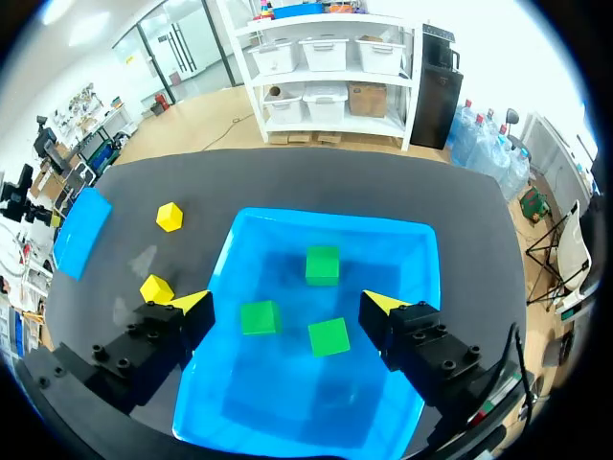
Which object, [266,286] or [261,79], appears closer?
[266,286]

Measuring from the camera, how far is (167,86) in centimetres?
275.8

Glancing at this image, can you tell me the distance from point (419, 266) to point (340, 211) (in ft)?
0.405

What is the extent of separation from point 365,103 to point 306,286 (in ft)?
4.754

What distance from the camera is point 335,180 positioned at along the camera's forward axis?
0.274m

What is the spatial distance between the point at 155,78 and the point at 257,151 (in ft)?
15.066

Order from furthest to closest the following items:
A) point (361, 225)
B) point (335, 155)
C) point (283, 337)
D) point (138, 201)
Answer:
point (138, 201) > point (335, 155) > point (283, 337) > point (361, 225)

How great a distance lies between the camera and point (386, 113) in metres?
1.288

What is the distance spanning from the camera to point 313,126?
1.346 m

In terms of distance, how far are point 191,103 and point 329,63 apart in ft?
9.928

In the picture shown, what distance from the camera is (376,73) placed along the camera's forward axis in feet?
2.951

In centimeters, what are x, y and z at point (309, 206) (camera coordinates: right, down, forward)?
(1.9, -2.2, 25.7)

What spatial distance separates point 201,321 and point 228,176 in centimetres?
26.7

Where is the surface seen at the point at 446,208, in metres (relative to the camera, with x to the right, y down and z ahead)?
(0.207, -0.021, 0.219)

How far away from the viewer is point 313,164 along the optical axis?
298 millimetres

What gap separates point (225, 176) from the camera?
32.0 cm

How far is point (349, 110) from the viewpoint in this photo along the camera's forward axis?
1.335m

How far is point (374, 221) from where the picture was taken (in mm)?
148

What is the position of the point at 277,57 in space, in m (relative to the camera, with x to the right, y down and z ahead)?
(-0.110, -1.055, 0.968)

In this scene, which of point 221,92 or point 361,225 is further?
point 221,92

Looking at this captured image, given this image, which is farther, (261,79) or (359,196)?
(261,79)

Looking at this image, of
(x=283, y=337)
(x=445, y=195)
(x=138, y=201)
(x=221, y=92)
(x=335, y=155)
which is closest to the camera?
(x=283, y=337)

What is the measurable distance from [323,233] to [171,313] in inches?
5.03
